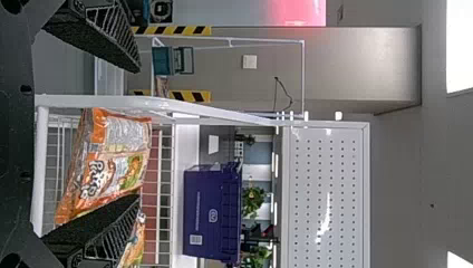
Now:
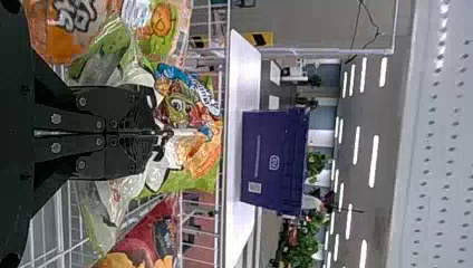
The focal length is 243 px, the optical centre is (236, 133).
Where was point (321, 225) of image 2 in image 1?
[265, 259]
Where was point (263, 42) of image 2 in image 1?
[201, 99]
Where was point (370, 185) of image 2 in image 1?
hidden
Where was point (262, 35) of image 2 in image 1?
[201, 93]
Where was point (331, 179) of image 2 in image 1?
[271, 211]
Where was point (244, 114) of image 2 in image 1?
[185, 173]
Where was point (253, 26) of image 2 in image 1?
[192, 85]
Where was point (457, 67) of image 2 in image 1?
[304, 183]
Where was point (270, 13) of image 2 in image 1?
[207, 76]
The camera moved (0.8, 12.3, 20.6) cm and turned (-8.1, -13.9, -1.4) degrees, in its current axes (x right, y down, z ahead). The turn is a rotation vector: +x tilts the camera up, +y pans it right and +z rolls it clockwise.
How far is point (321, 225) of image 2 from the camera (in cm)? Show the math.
Same point in image 1: (265, 259)
Lens distortion: small
Without the rotation = (265, 259) rotated by (8.1, 13.9, 1.4) degrees = (321, 225)
Parallax in x = 321 − 321 = 0 px, too small to triangulate
Estimated depth ≈ 985.4 cm
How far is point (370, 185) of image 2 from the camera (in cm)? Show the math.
Same point in image 1: hidden, so can't triangulate
Estimated depth ≈ 578.2 cm
